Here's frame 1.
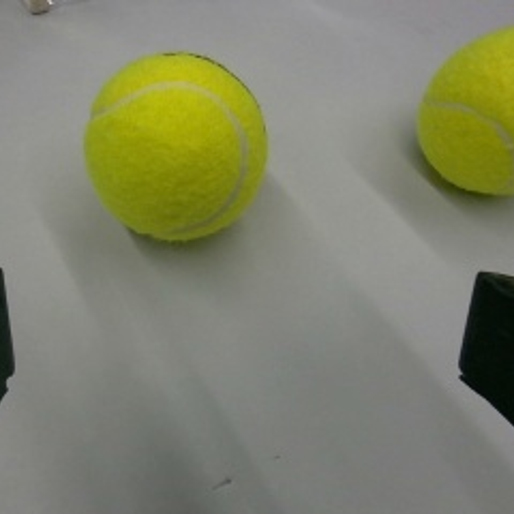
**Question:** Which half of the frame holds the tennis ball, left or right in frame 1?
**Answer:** left

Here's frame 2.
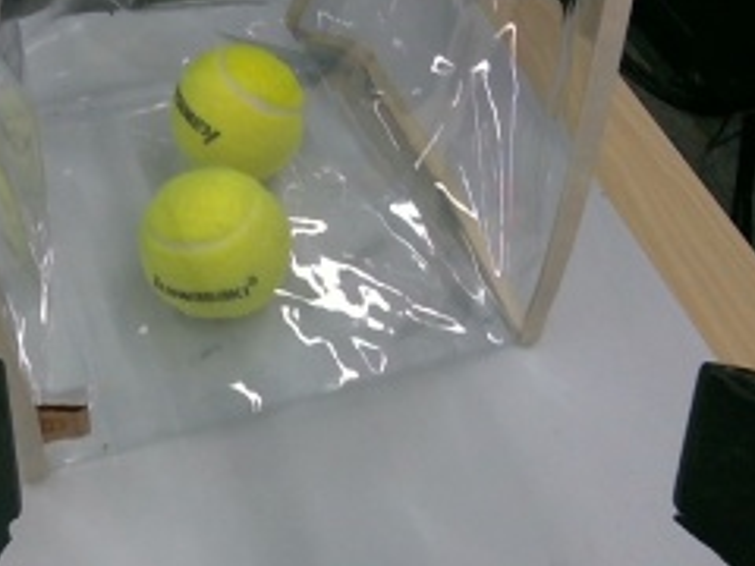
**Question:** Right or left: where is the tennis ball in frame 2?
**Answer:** left

